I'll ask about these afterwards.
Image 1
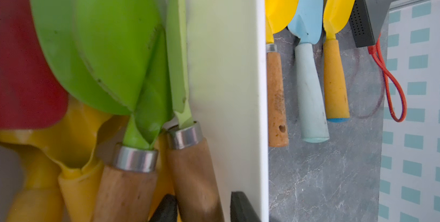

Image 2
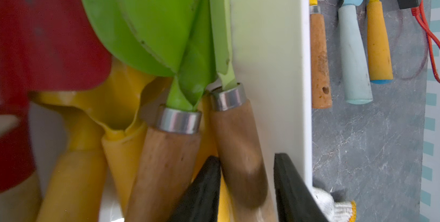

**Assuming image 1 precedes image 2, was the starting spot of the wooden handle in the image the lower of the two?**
yes

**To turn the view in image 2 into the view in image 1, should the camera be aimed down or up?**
up

